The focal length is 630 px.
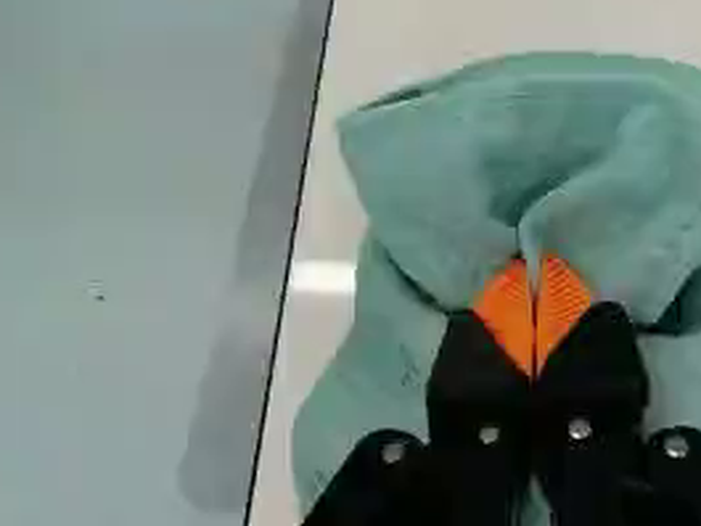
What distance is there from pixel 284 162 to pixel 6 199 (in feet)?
2.12

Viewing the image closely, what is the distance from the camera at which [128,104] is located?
1.46m

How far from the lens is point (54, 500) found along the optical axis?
129.4 cm

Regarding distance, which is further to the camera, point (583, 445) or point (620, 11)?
point (620, 11)

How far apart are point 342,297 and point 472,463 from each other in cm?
13.9

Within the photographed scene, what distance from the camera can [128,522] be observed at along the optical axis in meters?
1.22

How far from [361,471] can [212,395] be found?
43.57 inches

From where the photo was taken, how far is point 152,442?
1.23 metres

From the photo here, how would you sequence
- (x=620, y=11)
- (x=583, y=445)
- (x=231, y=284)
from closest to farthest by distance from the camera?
(x=583, y=445) → (x=620, y=11) → (x=231, y=284)

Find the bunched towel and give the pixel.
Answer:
(559, 141)

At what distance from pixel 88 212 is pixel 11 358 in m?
0.29

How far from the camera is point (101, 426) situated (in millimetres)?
1289

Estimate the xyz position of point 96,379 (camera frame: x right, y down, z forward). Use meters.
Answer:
(-0.427, 0.196, 1.319)

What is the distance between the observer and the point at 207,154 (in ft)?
4.37

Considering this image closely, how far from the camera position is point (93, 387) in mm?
1318

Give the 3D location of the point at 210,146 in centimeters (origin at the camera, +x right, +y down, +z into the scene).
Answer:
(-26.2, -23.2, 133.3)

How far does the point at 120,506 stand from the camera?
1.23 metres

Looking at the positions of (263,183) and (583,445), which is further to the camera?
(263,183)
